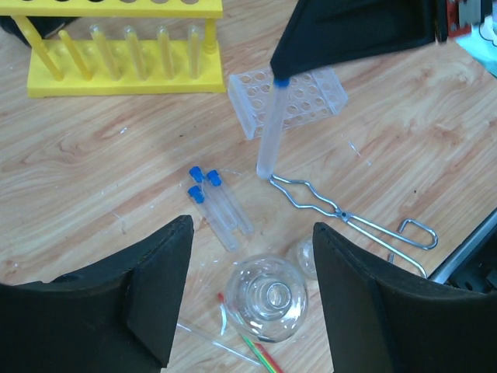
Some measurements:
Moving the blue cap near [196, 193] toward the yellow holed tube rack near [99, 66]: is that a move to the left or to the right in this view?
left
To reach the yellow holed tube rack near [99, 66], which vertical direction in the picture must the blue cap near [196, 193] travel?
up
